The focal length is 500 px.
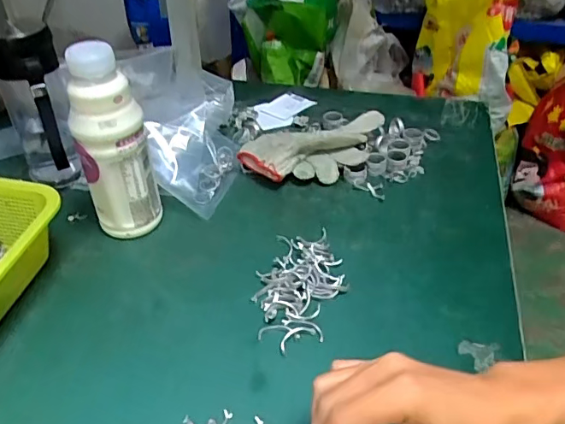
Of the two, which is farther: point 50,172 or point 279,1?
point 279,1

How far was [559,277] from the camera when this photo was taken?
4.887ft

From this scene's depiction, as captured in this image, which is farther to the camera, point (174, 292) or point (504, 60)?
point (504, 60)

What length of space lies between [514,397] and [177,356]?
257mm

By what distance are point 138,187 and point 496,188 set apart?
15.68 inches

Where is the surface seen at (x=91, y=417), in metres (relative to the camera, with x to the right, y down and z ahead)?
(-0.144, 0.155, 0.379)

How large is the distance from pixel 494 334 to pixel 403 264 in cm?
10.6

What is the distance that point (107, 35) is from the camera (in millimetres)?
2278

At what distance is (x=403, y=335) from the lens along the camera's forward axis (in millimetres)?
440

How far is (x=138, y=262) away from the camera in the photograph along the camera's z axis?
0.51m

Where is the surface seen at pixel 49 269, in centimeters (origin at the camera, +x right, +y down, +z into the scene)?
(-23.3, 5.8, 50.1)

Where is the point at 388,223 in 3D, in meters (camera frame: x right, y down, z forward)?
(0.116, 0.013, 0.550)

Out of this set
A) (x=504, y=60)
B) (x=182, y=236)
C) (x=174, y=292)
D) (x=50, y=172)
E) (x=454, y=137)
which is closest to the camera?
(x=174, y=292)

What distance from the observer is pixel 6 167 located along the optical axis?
0.62 metres

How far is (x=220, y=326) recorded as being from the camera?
1.452 ft

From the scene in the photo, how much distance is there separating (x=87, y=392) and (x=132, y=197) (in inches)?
7.51

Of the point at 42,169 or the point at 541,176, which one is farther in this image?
the point at 541,176

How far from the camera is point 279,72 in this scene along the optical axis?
1.67 m

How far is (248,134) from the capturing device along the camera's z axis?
673 mm

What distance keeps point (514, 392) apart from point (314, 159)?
1.239 ft

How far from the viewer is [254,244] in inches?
20.78

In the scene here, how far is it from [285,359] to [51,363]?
0.19m

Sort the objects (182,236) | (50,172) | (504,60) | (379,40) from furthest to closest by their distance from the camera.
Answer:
(379,40) → (504,60) → (50,172) → (182,236)
